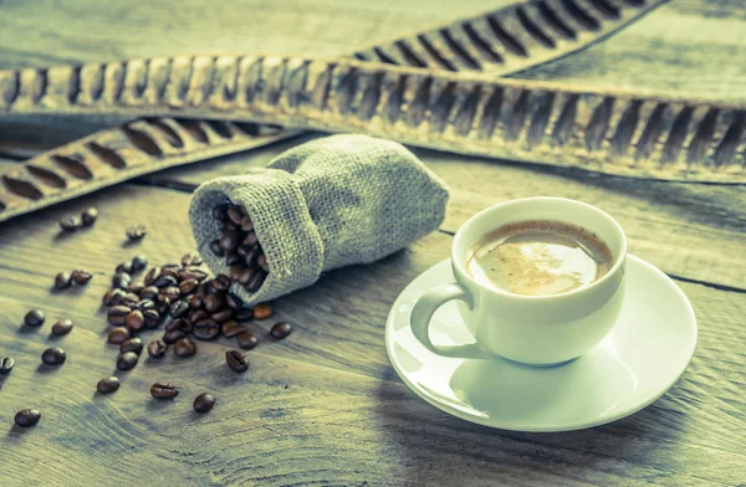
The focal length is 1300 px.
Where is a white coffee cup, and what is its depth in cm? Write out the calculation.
Location: (520, 312)
Edge pixels: (413, 332), (624, 260)
Size in the image = √((624 − 413)² + (332 − 260)²) = 223 px
Actual size ≈ 8.7 cm
Distance = focal length × actual size ÷ size in the image = 1300 × 8.7 ÷ 223 = 50.7 cm
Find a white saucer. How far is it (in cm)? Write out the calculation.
Location: (552, 388)
Edge pixels: (398, 373), (691, 350)
Size in the image = √((691 − 398)² + (373 − 350)²) = 294 px
Actual size ≈ 11.8 cm
Distance = focal length × actual size ÷ size in the image = 1300 × 11.8 ÷ 294 = 52.2 cm
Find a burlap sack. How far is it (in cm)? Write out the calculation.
Location: (323, 208)
Edge pixels: (194, 235), (443, 183)
Size in the image = √((443 − 194)² + (235 − 183)²) = 254 px
Actual size ≈ 11.6 cm
Distance = focal length × actual size ÷ size in the image = 1300 × 11.6 ÷ 254 = 59.4 cm
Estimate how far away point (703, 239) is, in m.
0.609
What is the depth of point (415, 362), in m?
0.533
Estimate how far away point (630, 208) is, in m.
0.634
